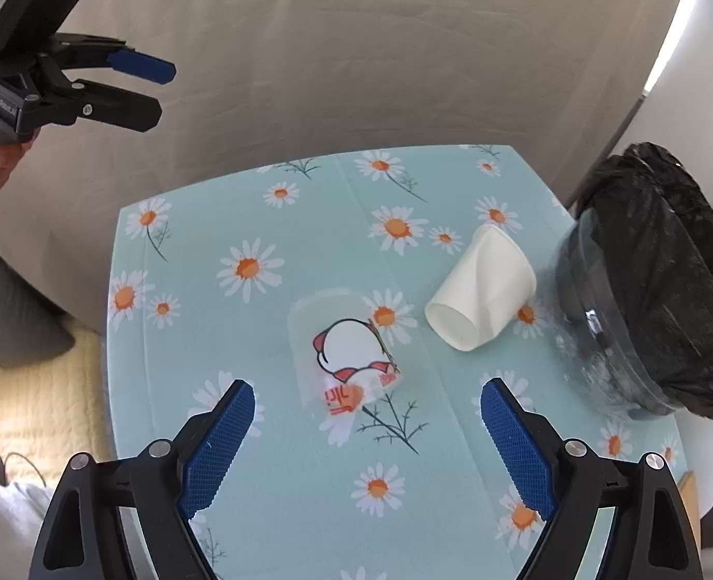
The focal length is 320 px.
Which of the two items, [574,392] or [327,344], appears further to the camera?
[574,392]

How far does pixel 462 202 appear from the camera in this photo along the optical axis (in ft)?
1.19

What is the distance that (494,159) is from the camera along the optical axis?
425mm

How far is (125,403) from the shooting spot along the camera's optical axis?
0.21 metres

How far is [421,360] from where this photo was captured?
25.8 cm

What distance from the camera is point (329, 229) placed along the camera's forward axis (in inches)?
12.54

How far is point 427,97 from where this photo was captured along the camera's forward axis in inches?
22.30

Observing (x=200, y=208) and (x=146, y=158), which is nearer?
(x=200, y=208)

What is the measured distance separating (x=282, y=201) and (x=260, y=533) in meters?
0.32

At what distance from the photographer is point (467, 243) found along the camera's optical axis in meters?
0.33

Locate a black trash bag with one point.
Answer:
(675, 285)

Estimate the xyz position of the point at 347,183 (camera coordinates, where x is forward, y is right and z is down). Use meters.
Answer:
(0.357, -0.011, -0.124)

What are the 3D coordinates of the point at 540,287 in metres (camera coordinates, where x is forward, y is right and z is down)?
(0.310, 0.202, -0.004)

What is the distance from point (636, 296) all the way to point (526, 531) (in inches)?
8.21

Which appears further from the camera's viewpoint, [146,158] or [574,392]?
[146,158]

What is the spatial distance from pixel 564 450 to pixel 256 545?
0.22 m

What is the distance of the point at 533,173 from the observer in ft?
1.40

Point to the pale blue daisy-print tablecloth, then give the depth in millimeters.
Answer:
(272,497), 191 millimeters

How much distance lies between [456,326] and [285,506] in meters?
0.19
